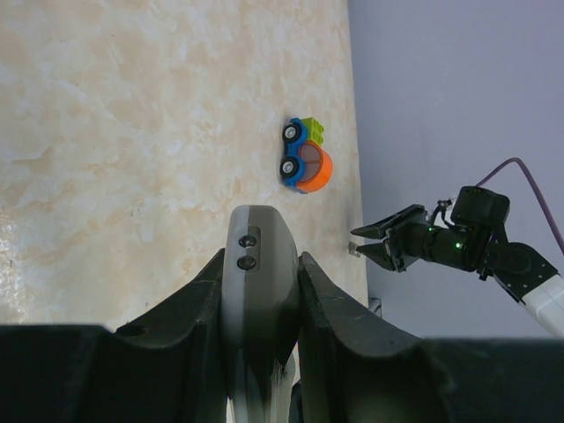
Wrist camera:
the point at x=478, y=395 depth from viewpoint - 3.1 cm.
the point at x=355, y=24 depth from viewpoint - 82.2 cm.
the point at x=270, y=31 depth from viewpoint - 49.4 cm.
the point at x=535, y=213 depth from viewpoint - 70.8 cm.
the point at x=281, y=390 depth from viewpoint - 11.1 cm.
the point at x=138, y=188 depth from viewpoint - 30.4 cm.
